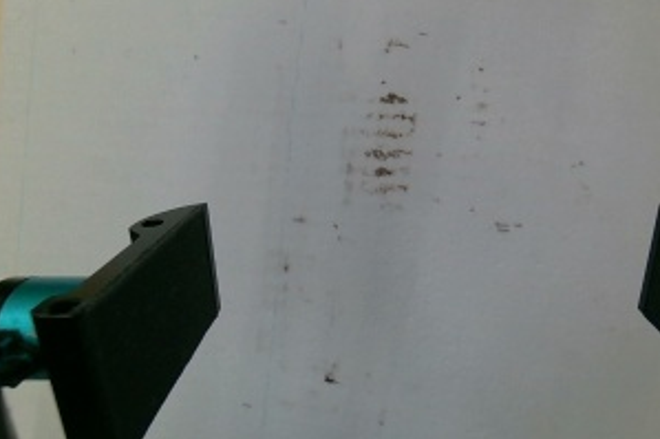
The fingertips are 183 millimeters off the tabletop.
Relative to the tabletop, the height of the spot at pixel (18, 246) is 0 millimeters.
